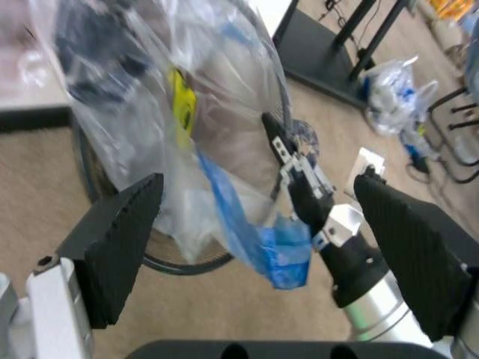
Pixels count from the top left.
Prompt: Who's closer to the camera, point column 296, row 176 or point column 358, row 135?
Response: Point column 296, row 176 is closer.

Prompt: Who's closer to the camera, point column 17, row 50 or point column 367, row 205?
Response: Point column 367, row 205 is closer.

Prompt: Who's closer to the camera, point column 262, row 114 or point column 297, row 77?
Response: Point column 262, row 114 is closer.

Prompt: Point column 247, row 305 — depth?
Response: Close to 60.9 centimeters.

